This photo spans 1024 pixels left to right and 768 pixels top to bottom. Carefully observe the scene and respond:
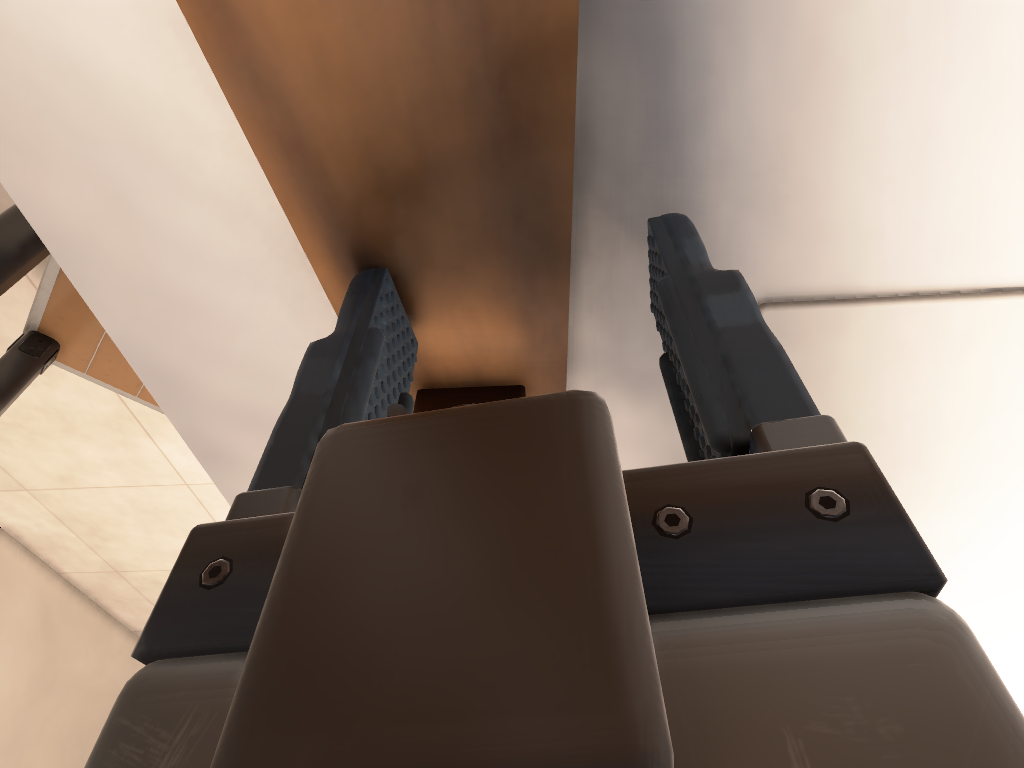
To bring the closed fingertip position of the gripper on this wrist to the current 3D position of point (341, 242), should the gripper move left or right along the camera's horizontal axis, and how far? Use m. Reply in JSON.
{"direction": "left", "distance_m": 0.047}

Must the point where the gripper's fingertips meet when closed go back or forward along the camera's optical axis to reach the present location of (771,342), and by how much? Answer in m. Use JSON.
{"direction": "back", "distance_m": 0.056}

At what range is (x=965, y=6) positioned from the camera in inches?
5.16

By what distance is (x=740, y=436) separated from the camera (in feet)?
0.29

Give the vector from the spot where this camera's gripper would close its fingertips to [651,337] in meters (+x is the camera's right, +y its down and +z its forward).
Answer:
(0.047, 0.011, 0.044)

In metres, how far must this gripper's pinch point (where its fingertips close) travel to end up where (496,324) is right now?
0.02

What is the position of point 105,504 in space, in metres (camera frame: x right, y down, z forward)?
(-1.139, 0.338, 1.563)

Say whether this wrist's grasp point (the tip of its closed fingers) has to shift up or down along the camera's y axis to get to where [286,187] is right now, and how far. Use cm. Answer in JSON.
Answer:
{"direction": "up", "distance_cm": 1.8}

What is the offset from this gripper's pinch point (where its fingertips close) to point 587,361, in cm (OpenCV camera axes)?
(2.5, 1.9, 5.2)

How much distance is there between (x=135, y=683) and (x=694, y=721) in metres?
0.06

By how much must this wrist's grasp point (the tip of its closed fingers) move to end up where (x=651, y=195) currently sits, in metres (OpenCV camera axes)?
(0.038, -0.028, 0.008)

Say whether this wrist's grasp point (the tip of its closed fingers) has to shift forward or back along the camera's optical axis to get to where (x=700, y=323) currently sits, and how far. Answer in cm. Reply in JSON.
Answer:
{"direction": "back", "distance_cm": 4.8}

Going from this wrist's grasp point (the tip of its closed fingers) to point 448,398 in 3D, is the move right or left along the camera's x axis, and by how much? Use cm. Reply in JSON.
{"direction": "left", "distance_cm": 2.6}

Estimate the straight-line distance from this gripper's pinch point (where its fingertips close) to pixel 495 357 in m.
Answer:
0.04

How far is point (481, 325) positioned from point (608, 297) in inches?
1.80

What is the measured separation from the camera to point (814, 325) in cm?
19.0

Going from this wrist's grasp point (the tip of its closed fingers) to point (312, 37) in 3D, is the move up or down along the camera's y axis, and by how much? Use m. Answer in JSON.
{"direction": "up", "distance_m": 0.036}

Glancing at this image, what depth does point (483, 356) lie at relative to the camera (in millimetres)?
187

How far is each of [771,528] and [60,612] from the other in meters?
2.45

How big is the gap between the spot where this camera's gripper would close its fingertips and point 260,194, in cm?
8.2
